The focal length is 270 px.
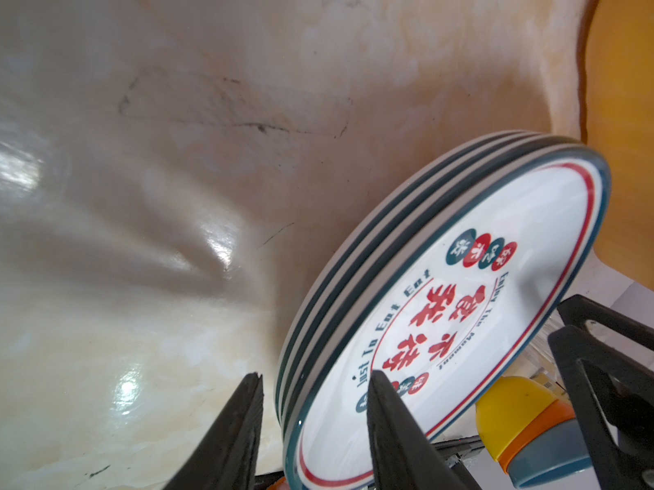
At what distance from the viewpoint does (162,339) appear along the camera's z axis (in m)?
0.105

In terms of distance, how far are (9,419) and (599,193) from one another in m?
0.253

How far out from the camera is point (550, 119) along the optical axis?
6.34 inches

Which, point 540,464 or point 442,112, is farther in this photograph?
point 540,464

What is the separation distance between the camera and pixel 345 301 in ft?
0.289

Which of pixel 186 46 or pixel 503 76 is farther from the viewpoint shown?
pixel 503 76

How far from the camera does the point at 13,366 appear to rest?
8.2cm

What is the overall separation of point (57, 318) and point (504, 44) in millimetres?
191

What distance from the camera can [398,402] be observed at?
0.080m

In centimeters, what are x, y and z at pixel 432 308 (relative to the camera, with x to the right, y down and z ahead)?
(5.4, 3.0, 14.6)

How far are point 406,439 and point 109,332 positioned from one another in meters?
0.099

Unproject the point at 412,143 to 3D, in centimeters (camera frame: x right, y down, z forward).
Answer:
(3.6, -4.1, 11.8)

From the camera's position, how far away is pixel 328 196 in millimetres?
110

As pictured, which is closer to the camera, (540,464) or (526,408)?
(540,464)

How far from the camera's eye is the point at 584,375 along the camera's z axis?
0.515ft

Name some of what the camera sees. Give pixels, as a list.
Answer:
- plastic bin (646, 148)

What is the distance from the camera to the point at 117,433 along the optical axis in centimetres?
11.7

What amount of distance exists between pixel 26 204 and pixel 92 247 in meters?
0.017
